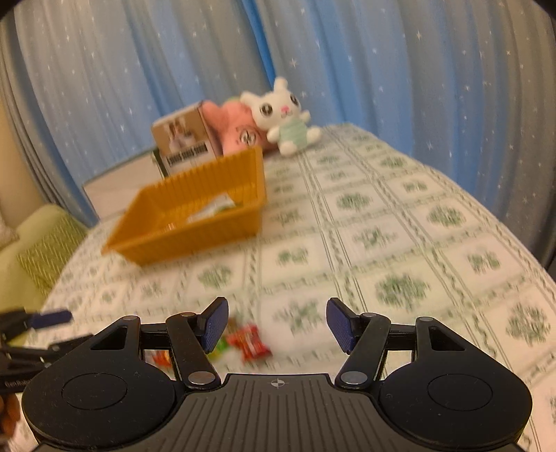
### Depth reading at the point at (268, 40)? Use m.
0.58 m

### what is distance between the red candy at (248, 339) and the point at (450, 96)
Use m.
0.85 m

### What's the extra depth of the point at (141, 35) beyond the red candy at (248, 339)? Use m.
0.43 m

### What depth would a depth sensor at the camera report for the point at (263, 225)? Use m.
0.38 m

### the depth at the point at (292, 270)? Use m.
0.29 m

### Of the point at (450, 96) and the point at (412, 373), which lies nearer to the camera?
the point at (412, 373)

